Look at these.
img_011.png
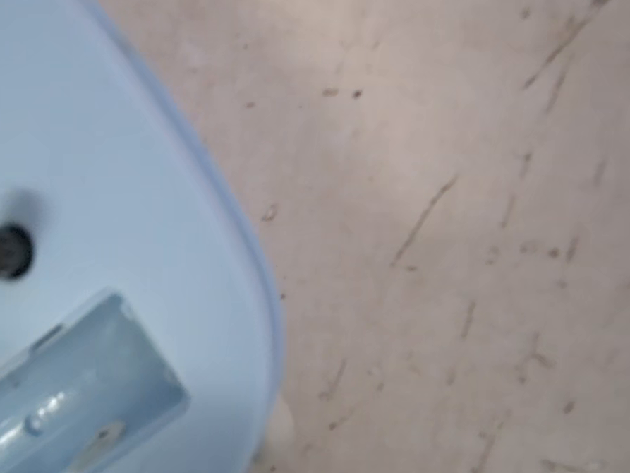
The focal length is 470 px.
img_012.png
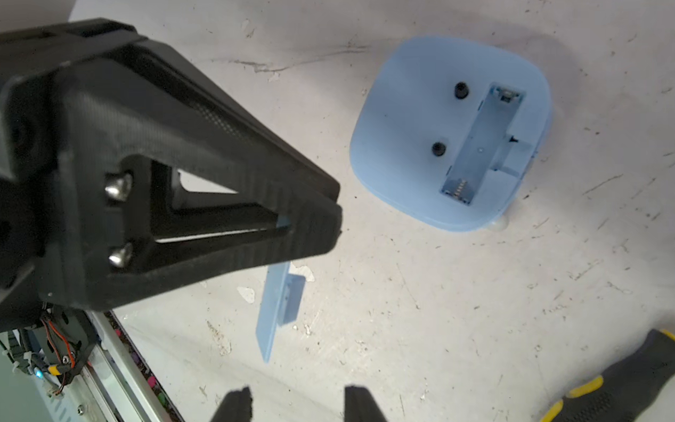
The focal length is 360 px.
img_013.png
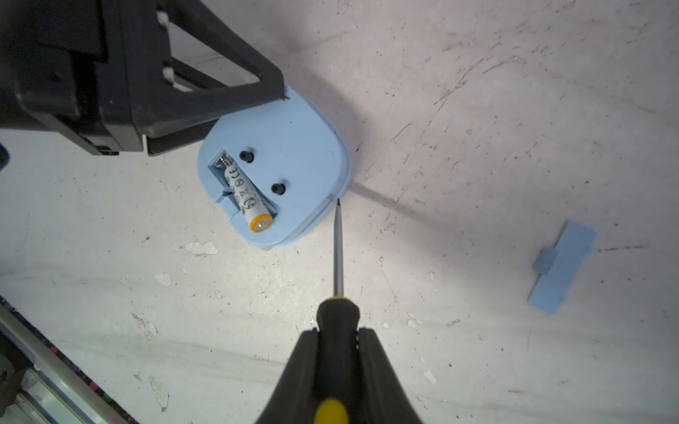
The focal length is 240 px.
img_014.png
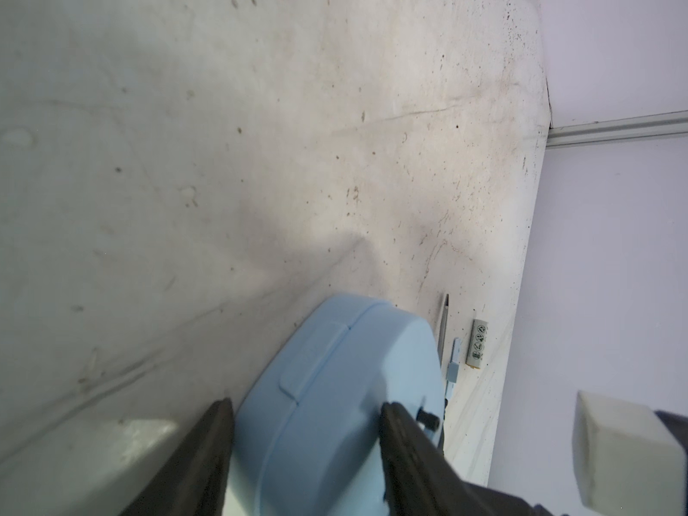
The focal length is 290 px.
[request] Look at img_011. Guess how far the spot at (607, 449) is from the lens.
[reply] 4 in
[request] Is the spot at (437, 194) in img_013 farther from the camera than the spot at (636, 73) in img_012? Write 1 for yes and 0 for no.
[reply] 0
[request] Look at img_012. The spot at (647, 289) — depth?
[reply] 8 in
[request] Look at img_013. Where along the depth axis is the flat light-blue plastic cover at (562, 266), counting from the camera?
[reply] 6 in
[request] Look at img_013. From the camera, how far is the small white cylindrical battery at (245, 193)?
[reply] 6 in
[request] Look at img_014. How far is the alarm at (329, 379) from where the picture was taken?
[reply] 4 in
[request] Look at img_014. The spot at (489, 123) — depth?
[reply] 12 in
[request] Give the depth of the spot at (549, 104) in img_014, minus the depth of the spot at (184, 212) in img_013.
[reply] 15 in
